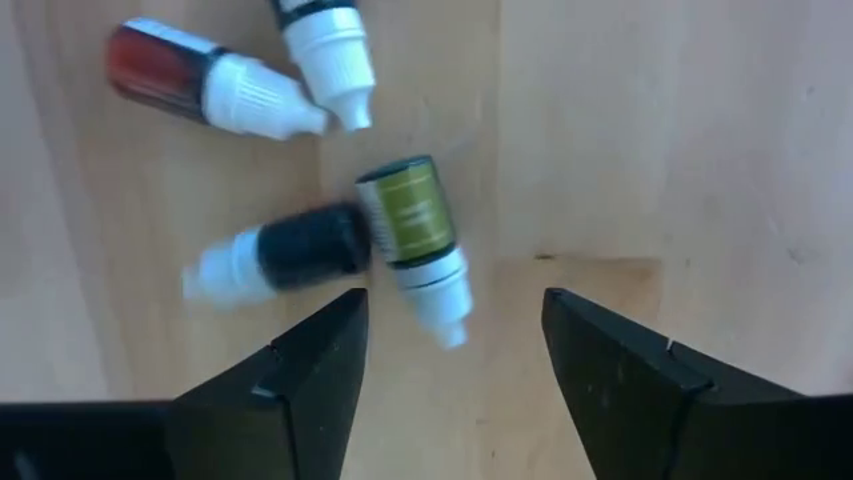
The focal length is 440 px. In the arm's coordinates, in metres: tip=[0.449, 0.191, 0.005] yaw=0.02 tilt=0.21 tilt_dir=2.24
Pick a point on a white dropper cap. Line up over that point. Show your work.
White dropper cap: at (435, 284)
Where the gripper would land: (467, 312)
Gap right in the image ≈ -0.008 m
Gap up in the image ≈ 0.009 m
Image right, in the arm's axes = (cos(yaw), sin(yaw)) = (cos(0.02), sin(0.02)) = (1.000, 0.020)
Image up, in the arm's axes = (-sin(yaw), cos(yaw)) = (-0.020, 1.000)
Move = gap right × image right + gap up × image up = -0.008 × (1.000, 0.020) + 0.009 × (-0.020, 1.000) = (-0.008, 0.009) m
Goal = tip + move = (0.449, 0.191) + (-0.008, 0.009) = (0.441, 0.200) m
Distance to move = √((-0.008)² + 0.009²) = 0.012 m
Lined up before moving (within 0.02 m)? 0.012 < 0.02, so yes
